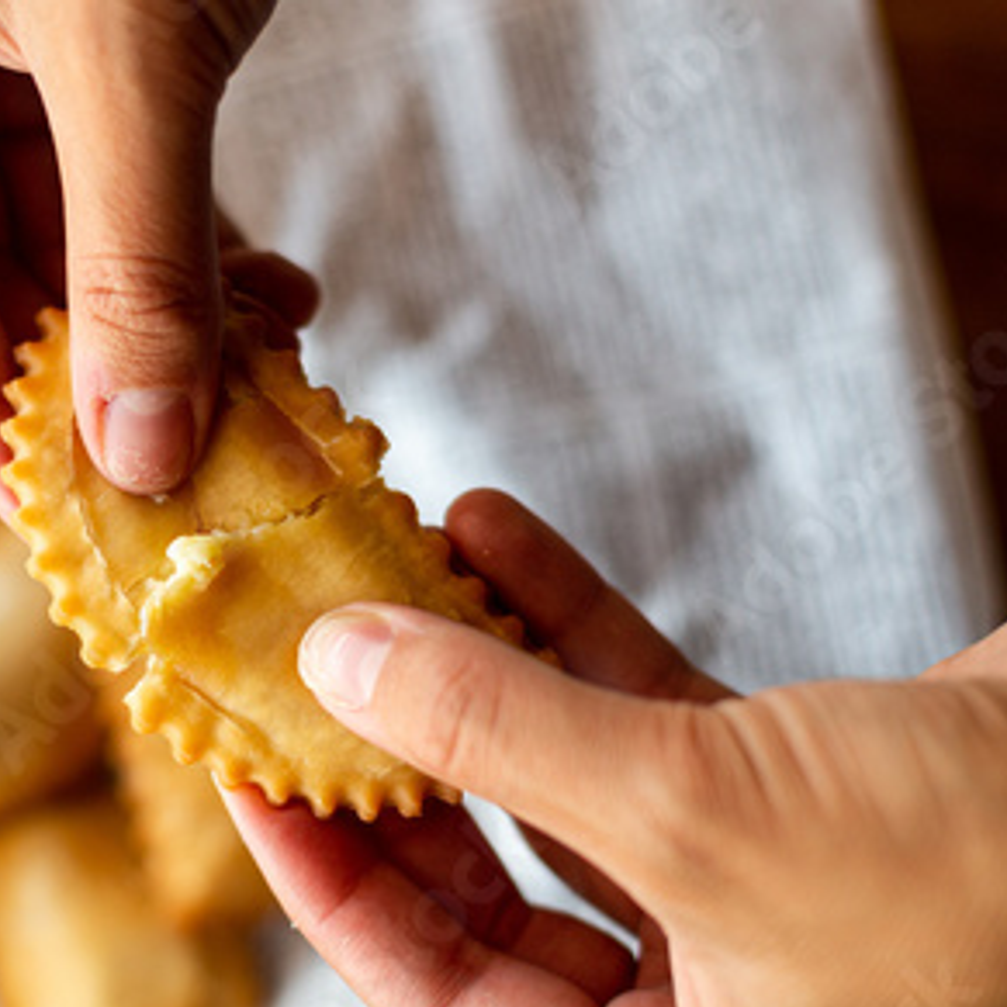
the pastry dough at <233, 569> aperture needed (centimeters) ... 5.2
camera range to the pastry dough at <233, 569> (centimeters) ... 29.2
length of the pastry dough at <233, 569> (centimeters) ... 8.8
